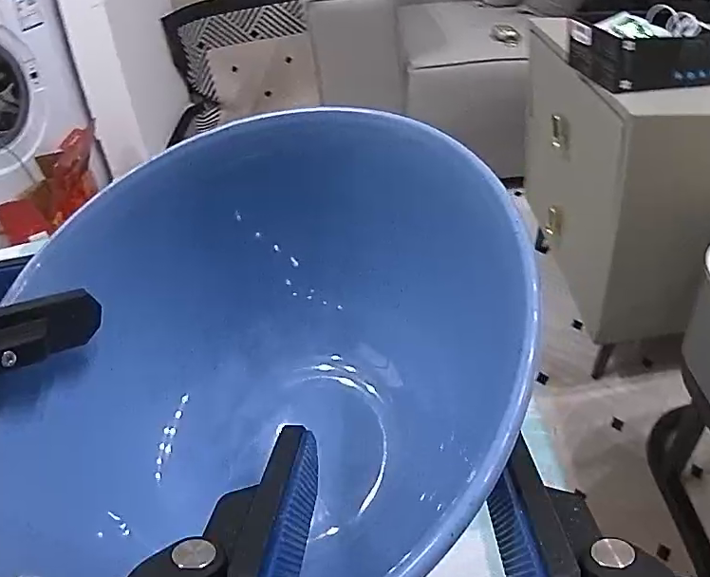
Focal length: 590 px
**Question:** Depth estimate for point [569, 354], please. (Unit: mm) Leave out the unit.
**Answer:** 972

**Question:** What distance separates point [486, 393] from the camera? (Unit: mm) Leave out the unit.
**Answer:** 128

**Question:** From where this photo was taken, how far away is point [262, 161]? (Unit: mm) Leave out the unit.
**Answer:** 197

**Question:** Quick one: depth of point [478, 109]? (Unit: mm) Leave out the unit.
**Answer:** 1206

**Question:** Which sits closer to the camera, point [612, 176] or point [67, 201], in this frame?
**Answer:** point [612, 176]

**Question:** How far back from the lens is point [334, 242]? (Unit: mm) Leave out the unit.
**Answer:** 194

